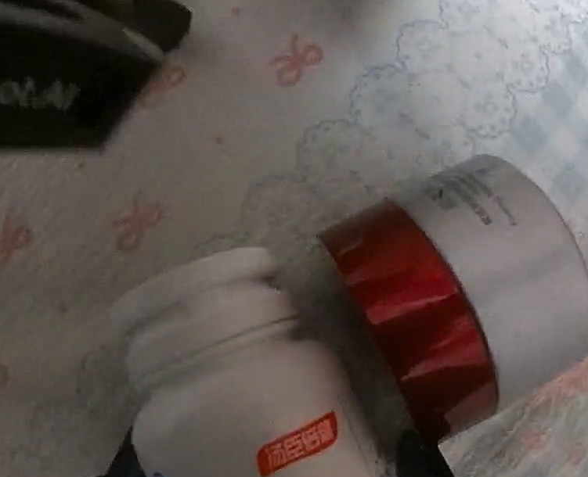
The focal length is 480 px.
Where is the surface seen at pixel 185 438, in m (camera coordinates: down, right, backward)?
(0.035, -0.019, -0.079)

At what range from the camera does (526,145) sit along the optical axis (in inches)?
4.60

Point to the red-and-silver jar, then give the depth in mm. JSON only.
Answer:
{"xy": [463, 297], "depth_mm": 84}

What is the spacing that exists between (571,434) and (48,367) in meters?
0.14

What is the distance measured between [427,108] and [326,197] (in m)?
0.04

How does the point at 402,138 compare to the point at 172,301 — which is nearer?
the point at 172,301

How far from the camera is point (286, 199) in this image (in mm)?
113

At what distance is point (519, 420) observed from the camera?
0.11 meters

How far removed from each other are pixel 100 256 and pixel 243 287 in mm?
42

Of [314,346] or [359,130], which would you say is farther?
[359,130]

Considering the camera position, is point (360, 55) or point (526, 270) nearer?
point (526, 270)

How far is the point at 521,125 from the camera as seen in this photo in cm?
11.8

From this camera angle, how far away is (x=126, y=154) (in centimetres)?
11.3

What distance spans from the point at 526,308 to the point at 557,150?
0.187 feet

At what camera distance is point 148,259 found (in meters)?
0.11

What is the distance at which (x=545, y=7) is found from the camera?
0.12 meters

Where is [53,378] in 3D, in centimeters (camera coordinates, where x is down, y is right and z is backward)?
(3.4, -6.1, -10.7)

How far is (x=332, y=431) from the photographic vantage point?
0.269 feet
